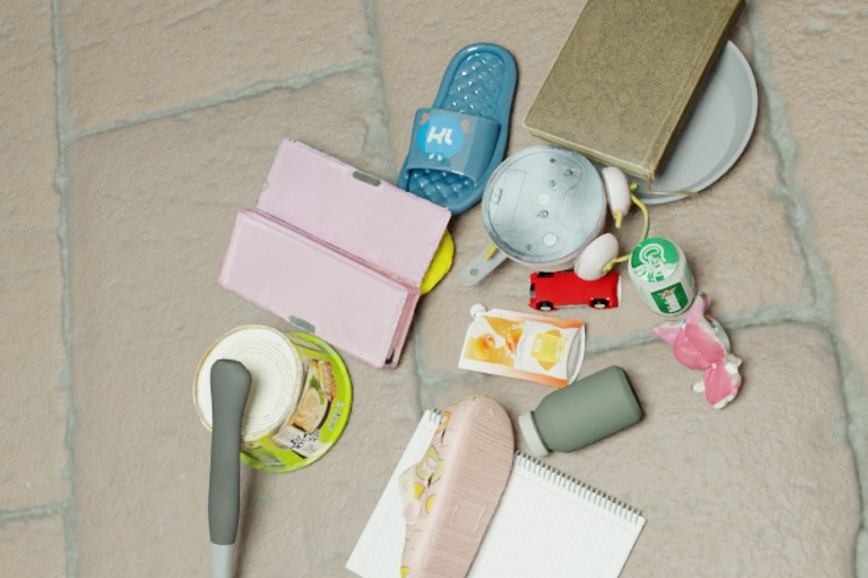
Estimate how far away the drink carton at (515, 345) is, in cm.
118.7
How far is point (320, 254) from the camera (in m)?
1.214
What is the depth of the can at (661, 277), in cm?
112.7
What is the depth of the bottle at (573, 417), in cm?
113.4
